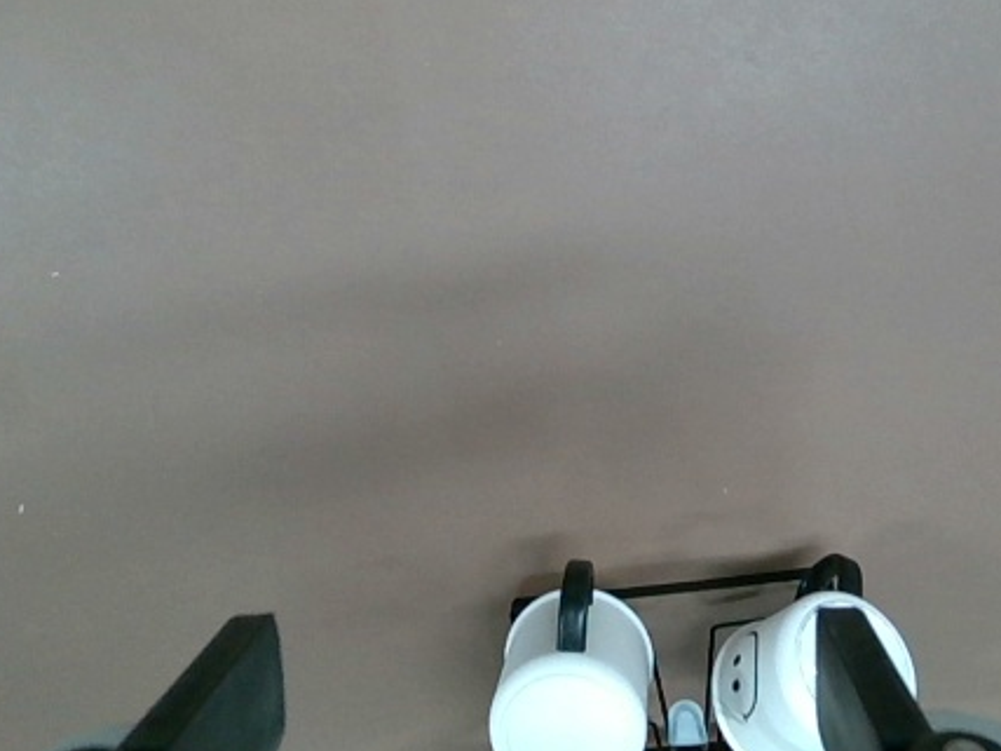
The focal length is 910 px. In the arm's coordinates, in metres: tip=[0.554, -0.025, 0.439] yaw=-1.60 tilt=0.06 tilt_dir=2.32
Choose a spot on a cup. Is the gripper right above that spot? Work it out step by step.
Cup: at (575, 677)
Going straight down, the gripper lands at: (614, 281)
Error right in the picture ≈ -0.020 m
Error up in the picture ≈ -0.196 m
Picture right, in the arm's axes = (cos(yaw), sin(yaw)) = (cos(-1.60), sin(-1.60)) = (-0.029, -1.000)
Picture up, in the arm's axes = (-sin(yaw), cos(yaw)) = (1.000, -0.029)
Move = error right × picture right + error up × picture up = -0.020 × (-0.029, -1.000) + (-0.196) × (1.000, -0.029) = (-0.195, 0.026) m
Target = tip + move = (0.554, -0.025) + (-0.195, 0.026) = (0.359, 0.001) m
Distance to move = √((-0.195)² + 0.026²) = 0.197 m
Lined up (within 0.02 m)? 0.197 ≥ 0.02, so no
